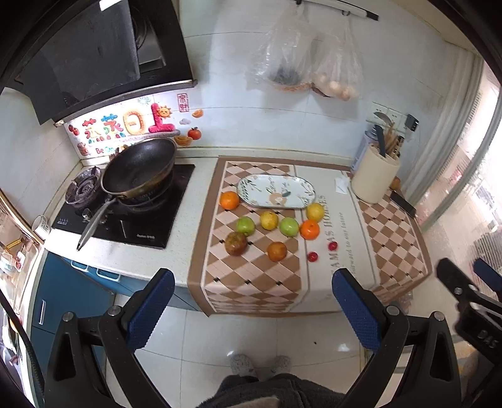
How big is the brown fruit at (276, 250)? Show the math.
Real size ~ 5.2 cm
Endpoints: (268, 255), (286, 246)
Size in the image = sqrt((286 - 268)**2 + (255 - 246)**2) = 20 px
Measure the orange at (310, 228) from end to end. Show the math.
Real size ~ 6.1 cm
Endpoints: (304, 238), (315, 221)
Size in the image = sqrt((315 - 304)**2 + (238 - 221)**2) = 20 px
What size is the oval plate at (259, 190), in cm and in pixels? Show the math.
Real size ~ 28.0 cm
Endpoints: (236, 189), (315, 193)
Size in the image = sqrt((315 - 236)**2 + (193 - 189)**2) = 79 px
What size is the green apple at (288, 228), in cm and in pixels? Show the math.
Real size ~ 5.7 cm
Endpoints: (288, 217), (288, 236)
Size in the image = 236 - 217 = 19 px
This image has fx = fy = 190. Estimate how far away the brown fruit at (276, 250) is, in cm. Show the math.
Distance from the camera = focal length * real size / size in the image = 190 * 5.2 / 20 = 49.4 cm
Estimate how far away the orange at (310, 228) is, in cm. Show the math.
Distance from the camera = focal length * real size / size in the image = 190 * 6.1 / 20 = 58.0 cm
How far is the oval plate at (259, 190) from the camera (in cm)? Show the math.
Distance from the camera = focal length * real size / size in the image = 190 * 28.0 / 79 = 67.3 cm
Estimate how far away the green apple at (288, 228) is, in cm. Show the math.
Distance from the camera = focal length * real size / size in the image = 190 * 5.7 / 19 = 57.0 cm
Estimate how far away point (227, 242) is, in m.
0.504
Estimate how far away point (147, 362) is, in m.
0.829
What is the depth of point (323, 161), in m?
0.814
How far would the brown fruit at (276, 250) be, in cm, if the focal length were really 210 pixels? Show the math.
Distance from the camera = focal length * real size / size in the image = 210 * 5.2 / 20 = 54.6 cm
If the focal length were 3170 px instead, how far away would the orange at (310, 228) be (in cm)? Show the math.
Distance from the camera = focal length * real size / size in the image = 3170 * 6.1 / 20 = 966.9 cm
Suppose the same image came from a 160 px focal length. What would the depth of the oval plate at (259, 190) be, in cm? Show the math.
Distance from the camera = focal length * real size / size in the image = 160 * 28.0 / 79 = 56.7 cm
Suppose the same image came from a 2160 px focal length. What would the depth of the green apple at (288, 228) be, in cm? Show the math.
Distance from the camera = focal length * real size / size in the image = 2160 * 5.7 / 19 = 648.0 cm
